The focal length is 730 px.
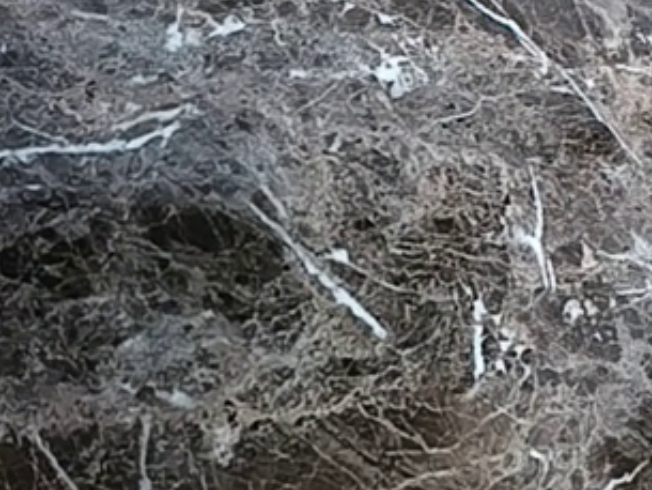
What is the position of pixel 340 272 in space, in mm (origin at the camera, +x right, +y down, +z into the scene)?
(7, 12, 332)

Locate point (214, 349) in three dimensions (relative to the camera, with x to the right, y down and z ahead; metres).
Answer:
(-0.045, 0.043, 0.295)

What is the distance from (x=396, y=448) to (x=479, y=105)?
0.641ft

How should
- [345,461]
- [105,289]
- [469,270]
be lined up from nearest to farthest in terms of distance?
[105,289] < [345,461] < [469,270]

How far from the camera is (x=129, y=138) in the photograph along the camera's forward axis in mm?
308

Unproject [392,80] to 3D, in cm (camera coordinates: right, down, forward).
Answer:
(3.7, -8.6, 38.2)

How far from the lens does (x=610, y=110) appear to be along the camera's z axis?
18.13 inches

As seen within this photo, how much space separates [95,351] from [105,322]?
13mm

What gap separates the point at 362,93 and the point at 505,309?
131mm

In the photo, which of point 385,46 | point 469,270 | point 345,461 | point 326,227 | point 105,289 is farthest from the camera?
point 385,46

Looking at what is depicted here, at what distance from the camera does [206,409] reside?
0.29 meters

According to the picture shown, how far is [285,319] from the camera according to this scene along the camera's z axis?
313 millimetres

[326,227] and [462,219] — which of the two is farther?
[462,219]

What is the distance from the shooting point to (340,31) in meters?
0.38

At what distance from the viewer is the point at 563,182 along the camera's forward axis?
0.42m

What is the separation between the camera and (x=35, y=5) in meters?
0.31

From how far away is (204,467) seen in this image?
0.912ft

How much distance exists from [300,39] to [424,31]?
82 mm

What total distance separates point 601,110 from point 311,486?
309 millimetres

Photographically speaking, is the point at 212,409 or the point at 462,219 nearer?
the point at 212,409

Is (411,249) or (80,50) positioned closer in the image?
(80,50)

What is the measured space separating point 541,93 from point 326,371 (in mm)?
231

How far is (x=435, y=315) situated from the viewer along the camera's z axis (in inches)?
13.68
